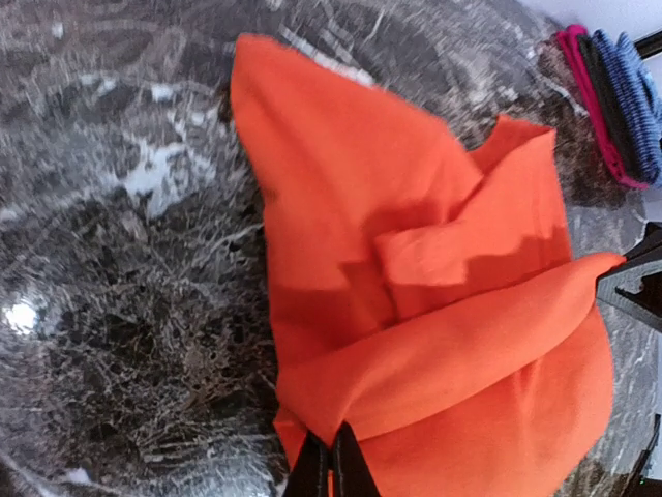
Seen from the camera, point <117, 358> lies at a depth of 103 mm.
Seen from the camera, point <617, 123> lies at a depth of 308 mm.
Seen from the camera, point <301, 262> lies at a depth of 128 mm.
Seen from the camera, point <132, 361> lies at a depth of 105 mm.
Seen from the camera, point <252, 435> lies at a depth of 120 mm.
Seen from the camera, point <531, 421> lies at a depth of 138 mm.
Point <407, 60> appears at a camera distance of 190 mm.
